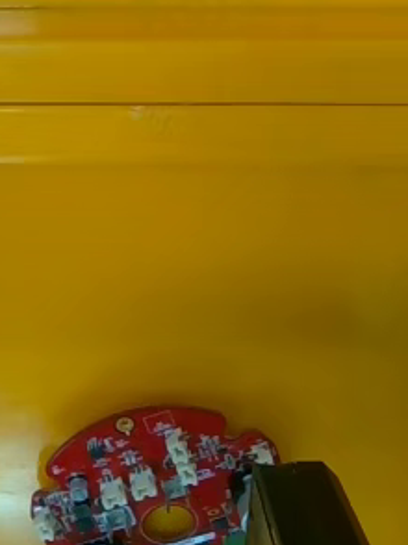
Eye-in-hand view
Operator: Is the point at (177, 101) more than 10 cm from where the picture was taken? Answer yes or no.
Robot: yes
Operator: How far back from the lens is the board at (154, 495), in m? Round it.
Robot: Looks like 0.27 m.
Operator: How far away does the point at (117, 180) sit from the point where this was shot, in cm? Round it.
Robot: Its depth is about 24 cm.
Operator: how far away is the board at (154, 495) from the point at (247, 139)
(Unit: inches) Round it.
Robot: Around 6 in, point to point.
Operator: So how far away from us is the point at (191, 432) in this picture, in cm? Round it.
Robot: Depth: 26 cm.
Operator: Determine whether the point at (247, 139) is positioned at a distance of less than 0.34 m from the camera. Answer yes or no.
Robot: yes
